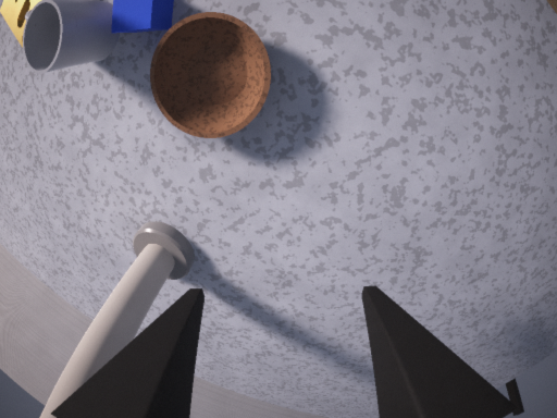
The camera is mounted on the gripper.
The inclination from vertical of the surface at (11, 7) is 89 deg.
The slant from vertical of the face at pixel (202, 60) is 90 deg.
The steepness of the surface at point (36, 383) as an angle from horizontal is 90 deg.
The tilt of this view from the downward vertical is 33 deg.
